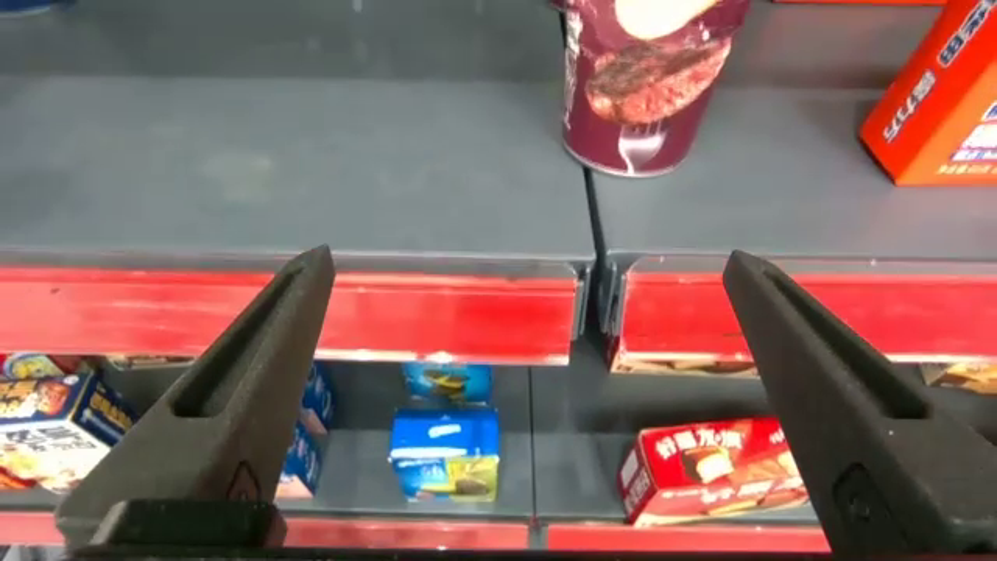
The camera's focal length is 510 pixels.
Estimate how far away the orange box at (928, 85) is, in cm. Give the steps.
Actual size ≈ 6.8 cm
Opposite edges: (928, 31), (928, 184)
Apparent size = 184 − 31 = 153 px
Depth = focal length × actual size / apparent size = 510 × 6.8 / 153 = 22.7 cm
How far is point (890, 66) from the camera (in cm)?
30.9
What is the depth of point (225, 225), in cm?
23.2
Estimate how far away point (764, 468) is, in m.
0.46
